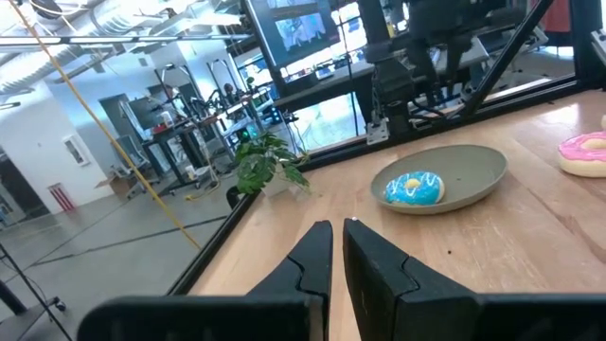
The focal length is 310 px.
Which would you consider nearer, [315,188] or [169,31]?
[315,188]

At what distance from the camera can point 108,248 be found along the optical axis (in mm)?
3091

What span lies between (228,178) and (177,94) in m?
1.473

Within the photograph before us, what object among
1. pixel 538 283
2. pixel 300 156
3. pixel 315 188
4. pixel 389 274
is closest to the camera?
pixel 389 274

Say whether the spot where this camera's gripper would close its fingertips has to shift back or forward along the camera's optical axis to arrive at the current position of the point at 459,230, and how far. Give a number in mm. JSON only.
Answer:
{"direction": "forward", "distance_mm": 249}

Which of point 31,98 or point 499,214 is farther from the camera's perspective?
point 31,98

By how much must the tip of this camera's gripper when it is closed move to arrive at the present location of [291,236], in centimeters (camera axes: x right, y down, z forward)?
(-3.3, 8.2, 38.5)

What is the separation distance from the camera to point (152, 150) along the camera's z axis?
430.1 cm

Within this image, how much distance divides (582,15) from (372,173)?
47.1cm

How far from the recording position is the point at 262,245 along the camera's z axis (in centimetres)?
50.0

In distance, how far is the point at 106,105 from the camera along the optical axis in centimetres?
459.1

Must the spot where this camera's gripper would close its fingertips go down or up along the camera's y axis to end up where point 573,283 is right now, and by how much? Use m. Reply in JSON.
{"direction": "down", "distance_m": 0.071}

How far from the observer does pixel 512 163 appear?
0.448 meters

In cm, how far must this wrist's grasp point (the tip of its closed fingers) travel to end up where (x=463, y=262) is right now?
26.2

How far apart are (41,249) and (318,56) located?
4.451 meters

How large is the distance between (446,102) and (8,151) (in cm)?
616.7

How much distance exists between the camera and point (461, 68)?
3.233 ft

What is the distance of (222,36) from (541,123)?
4843mm

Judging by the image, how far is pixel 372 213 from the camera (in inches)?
18.28

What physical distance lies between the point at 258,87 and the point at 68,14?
93.74 inches

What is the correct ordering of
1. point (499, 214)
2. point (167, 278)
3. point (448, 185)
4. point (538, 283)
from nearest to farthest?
point (538, 283), point (499, 214), point (448, 185), point (167, 278)

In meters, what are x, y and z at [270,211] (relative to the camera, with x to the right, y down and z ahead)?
(-0.070, 0.076, 0.614)

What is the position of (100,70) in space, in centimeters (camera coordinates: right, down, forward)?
(-305.5, -154.2, 453.1)

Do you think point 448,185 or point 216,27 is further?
point 216,27

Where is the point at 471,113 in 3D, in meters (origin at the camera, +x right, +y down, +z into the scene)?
(0.355, -0.130, 0.652)

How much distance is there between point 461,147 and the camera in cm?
50.4

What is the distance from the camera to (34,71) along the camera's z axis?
4058 mm
